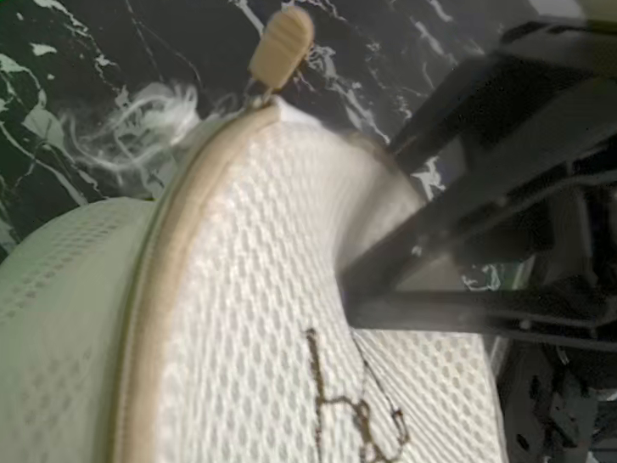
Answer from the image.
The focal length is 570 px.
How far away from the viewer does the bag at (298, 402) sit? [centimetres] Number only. 12.6
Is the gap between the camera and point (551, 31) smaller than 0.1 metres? No
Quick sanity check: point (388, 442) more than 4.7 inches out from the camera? Yes
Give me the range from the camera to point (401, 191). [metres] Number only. 0.212
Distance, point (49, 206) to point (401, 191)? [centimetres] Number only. 13.7
